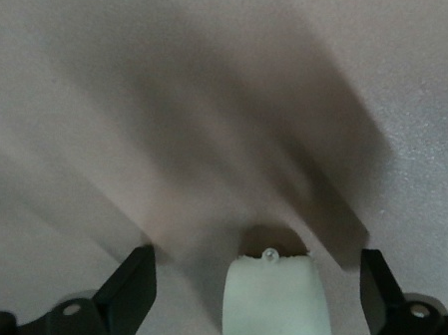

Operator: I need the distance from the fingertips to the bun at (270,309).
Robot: about 1.4 inches
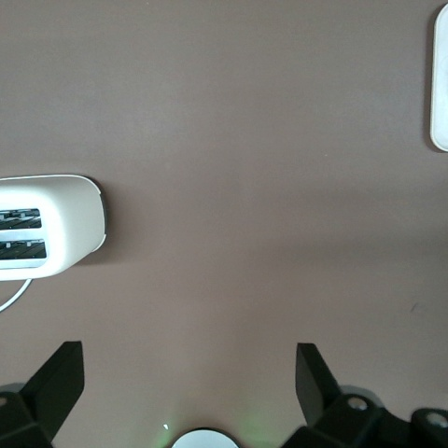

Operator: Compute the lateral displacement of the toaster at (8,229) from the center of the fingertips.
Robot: left 10.5 inches
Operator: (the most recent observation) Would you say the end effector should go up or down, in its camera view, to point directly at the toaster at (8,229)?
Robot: up
